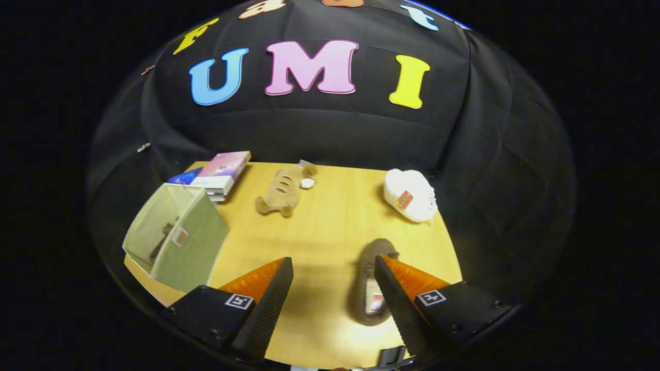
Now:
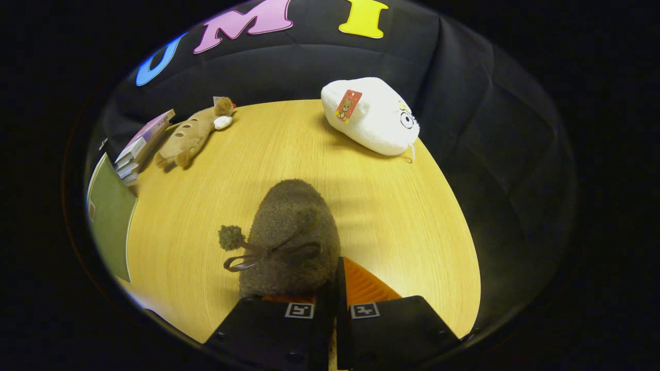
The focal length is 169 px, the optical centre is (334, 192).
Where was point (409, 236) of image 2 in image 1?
[425, 265]
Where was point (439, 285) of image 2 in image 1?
hidden
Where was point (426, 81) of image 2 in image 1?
[449, 149]
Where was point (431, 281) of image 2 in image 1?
hidden
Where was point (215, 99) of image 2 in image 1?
[302, 162]
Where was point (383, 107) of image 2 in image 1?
[420, 198]
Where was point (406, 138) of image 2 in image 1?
[429, 215]
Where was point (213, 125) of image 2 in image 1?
[301, 184]
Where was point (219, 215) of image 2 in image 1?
[327, 252]
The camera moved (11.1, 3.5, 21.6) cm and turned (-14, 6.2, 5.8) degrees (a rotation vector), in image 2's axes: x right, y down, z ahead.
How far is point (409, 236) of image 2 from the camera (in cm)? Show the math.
Match in image 1: (425, 265)
Lens distortion: too large to triangulate
Depth ≈ 18.8 cm
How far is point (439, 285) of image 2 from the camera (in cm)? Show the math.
Match in image 1: hidden, so can't triangulate
Depth ≈ 14.3 cm
